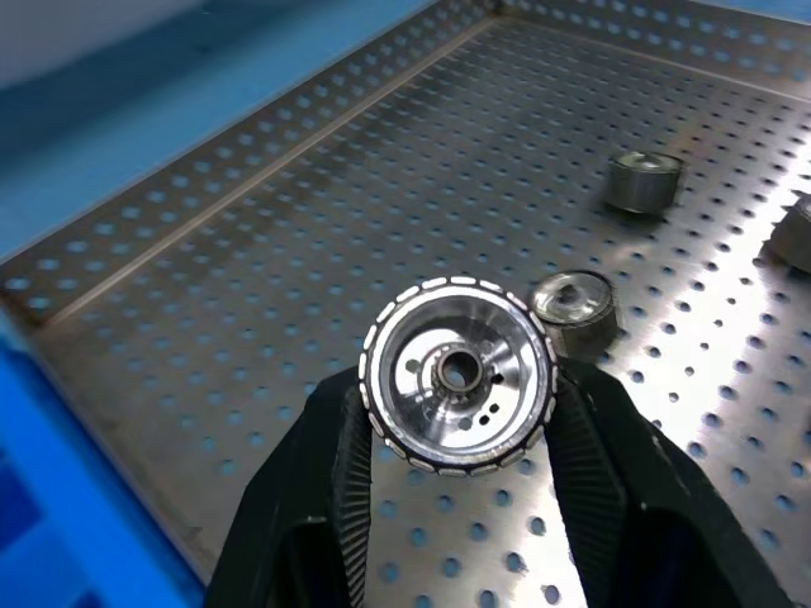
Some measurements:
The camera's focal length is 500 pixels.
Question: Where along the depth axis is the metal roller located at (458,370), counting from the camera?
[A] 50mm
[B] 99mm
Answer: [B] 99mm

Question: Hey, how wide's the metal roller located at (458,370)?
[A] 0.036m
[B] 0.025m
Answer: [A] 0.036m

